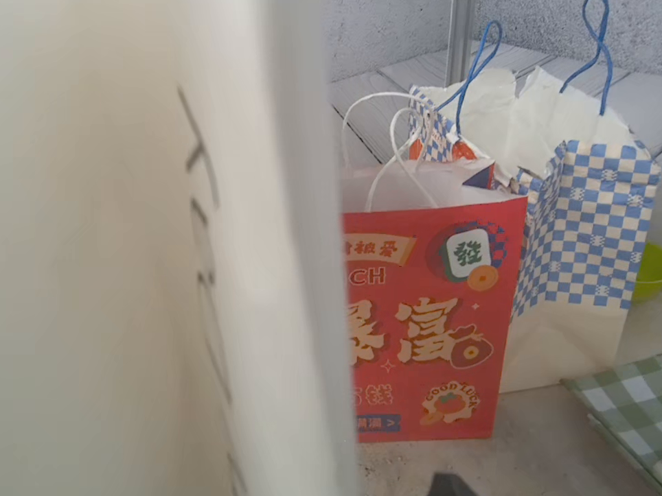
[INFO] depth reading for the red bag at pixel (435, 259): 0.397 m
[INFO] left or right from the gripper to the red bag: right
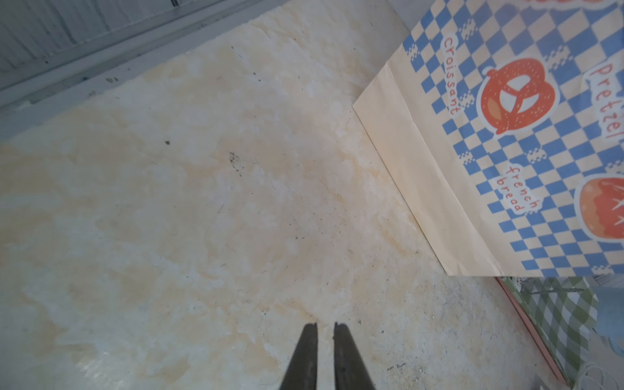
[INFO] depth reading for the bag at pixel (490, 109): 0.186 m
[INFO] left or right from the gripper to the bag: right
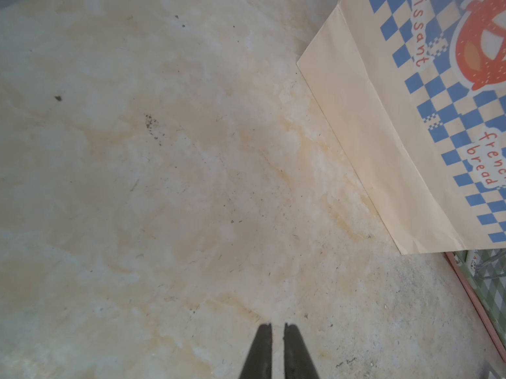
[INFO] depth reading for the bag at pixel (443, 83): 0.170 m
[INFO] left or right from the gripper to the bag at pixel (443, 83): right
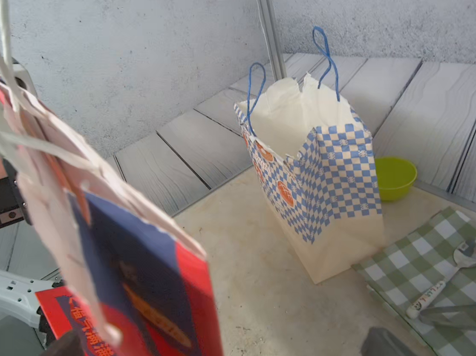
[INFO] depth reading for the bag at pixel (318, 184): 0.459 m
[INFO] left or right from the gripper to the bag at pixel (318, 184): right
